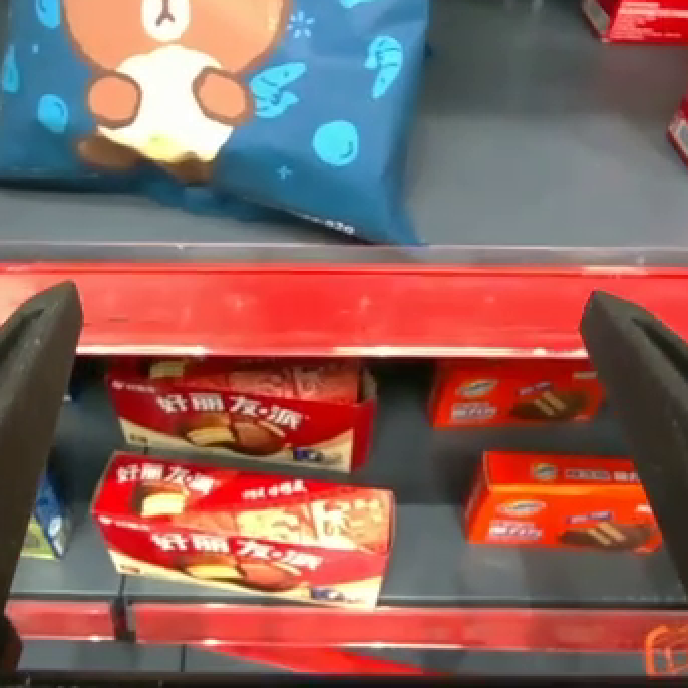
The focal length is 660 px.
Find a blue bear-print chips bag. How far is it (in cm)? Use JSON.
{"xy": [209, 85], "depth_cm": 22.3}
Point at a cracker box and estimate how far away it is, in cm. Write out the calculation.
Position in the image: (255, 534)
Endpoints: (93, 509), (388, 552)
Size in the image = sqrt((388 - 93)^2 + (552 - 509)^2) = 298 px
Actual size: about 22.6 cm
Depth = focal length * actual size / size in the image = 660 * 22.6 / 298 = 50.1 cm
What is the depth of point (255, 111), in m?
0.225
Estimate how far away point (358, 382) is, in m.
0.575
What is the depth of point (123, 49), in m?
0.223
